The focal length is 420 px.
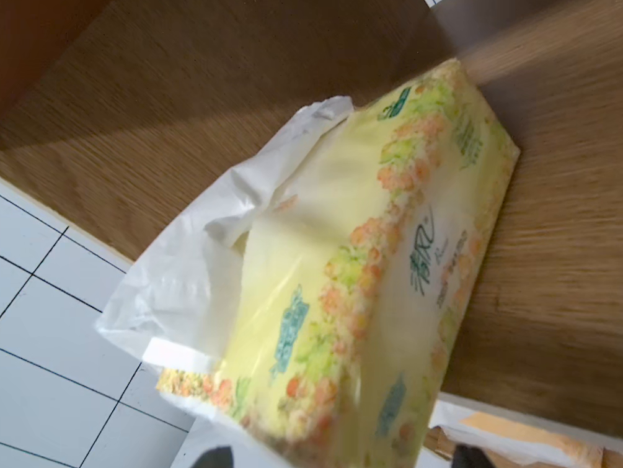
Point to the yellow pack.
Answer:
[343,279]

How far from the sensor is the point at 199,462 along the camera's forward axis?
0.090m

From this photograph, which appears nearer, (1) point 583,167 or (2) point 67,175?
(1) point 583,167

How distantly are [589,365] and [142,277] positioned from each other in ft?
0.431

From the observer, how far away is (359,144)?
0.463 ft

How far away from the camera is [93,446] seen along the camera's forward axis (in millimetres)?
585

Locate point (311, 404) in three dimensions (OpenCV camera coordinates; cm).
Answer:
(0.0, 3.5, 9.3)

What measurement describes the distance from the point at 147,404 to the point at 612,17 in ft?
2.182

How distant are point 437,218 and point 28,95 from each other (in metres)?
0.167

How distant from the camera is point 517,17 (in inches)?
8.92

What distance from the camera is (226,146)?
8.66 inches

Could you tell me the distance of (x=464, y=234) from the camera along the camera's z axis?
13.3 centimetres

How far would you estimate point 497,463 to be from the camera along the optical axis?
26.6cm

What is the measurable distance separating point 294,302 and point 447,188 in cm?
5.8

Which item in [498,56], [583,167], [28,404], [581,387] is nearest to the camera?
[581,387]

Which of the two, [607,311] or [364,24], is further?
[364,24]

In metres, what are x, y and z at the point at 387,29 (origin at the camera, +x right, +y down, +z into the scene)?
(0.054, -0.134, 0.289)

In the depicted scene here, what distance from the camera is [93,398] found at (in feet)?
1.929
